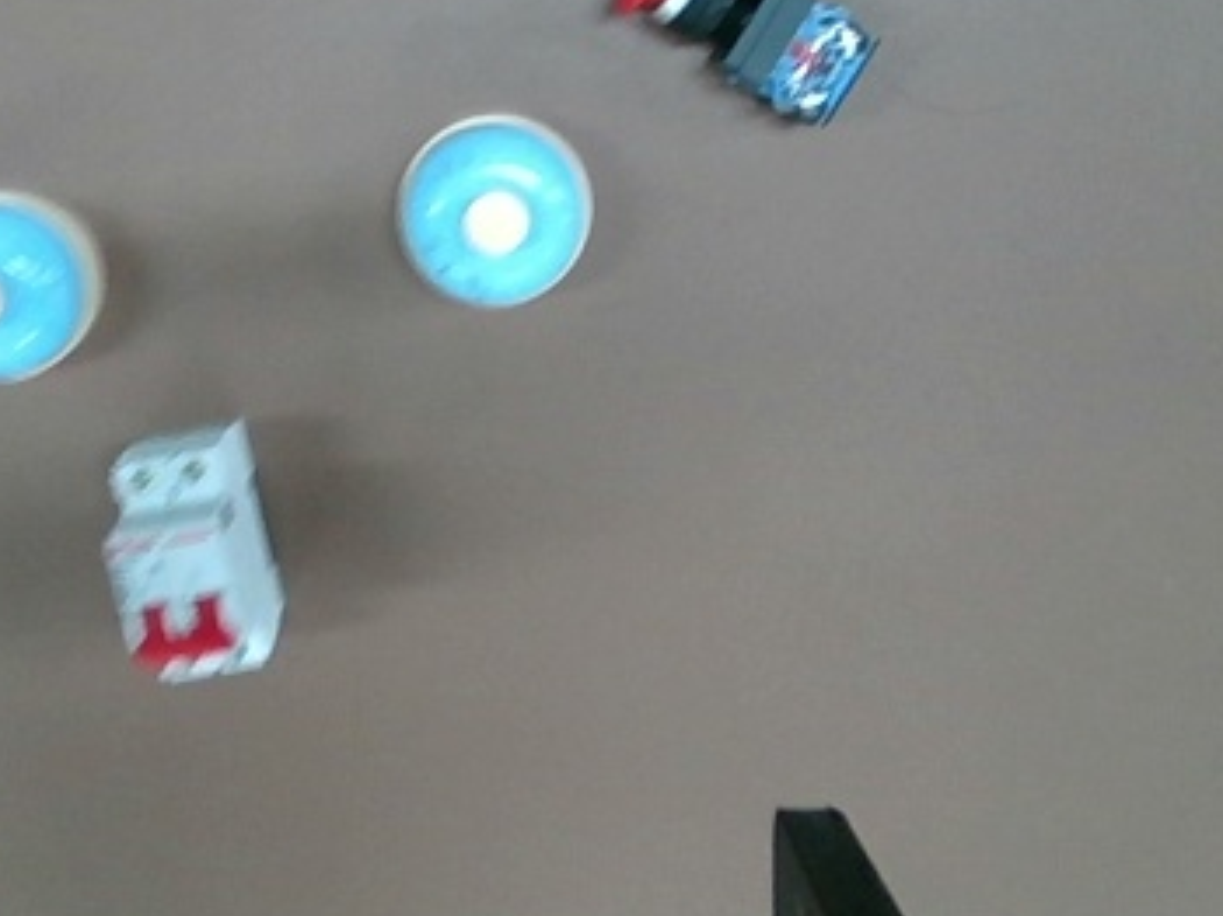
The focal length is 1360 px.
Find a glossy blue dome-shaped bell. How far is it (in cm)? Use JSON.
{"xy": [5, 277], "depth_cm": 43.3}
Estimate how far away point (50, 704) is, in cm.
50.3
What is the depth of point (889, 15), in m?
0.45
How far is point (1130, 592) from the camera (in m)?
0.49
